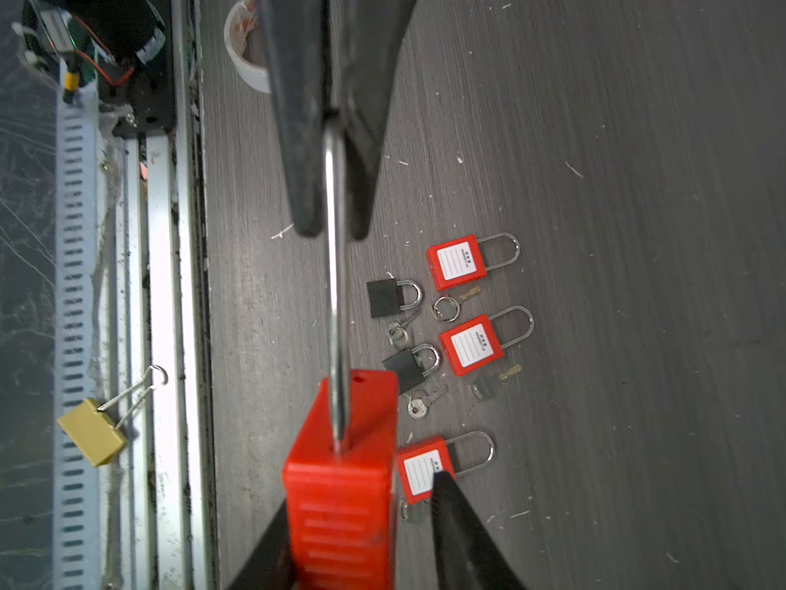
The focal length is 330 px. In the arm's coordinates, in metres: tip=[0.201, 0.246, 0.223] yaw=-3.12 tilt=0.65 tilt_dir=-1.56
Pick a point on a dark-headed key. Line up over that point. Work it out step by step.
Dark-headed key: at (492, 382)
Where the gripper would land: (373, 486)
Gap right in the picture ≈ 0.113 m
Gap up in the picture ≈ 0.014 m
Picture right, in the arm's axes = (cos(yaw), sin(yaw)) = (cos(-3.12), sin(-3.12)) = (-1.000, -0.022)
Picture up, in the arm's axes = (-sin(yaw), cos(yaw)) = (0.022, -1.000)
Move = gap right * picture right + gap up * picture up = 0.113 * (-1.000, -0.022) + 0.014 * (0.022, -1.000) = (-0.113, -0.016) m
Goal = tip + move = (0.201, 0.246) + (-0.113, -0.016) = (0.088, 0.230) m
Distance to move = sqrt((-0.113)^2 + (-0.016)^2) = 0.114 m
Already lined up (within 0.02 m)? 0.114 >= 0.02, so no
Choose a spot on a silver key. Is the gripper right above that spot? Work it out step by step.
Silver key: at (419, 406)
Where the gripper would land: (373, 486)
Gap right in the picture ≈ 0.044 m
Gap up in the picture ≈ -0.005 m (measured parallel to the ground, though from here the point appears above the landing spot)
Picture right, in the arm's axes = (cos(yaw), sin(yaw)) = (cos(-3.12), sin(-3.12)) = (-1.000, -0.022)
Picture up, in the arm's axes = (-sin(yaw), cos(yaw)) = (0.022, -1.000)
Move = gap right * picture right + gap up * picture up = 0.044 * (-1.000, -0.022) + (-0.005) * (0.022, -1.000) = (-0.044, 0.004) m
Goal = tip + move = (0.201, 0.246) + (-0.044, 0.004) = (0.157, 0.250) m
Distance to move = sqrt((-0.044)^2 + 0.004^2) = 0.044 m
Lined up (within 0.02 m)? 0.044 >= 0.02, so no
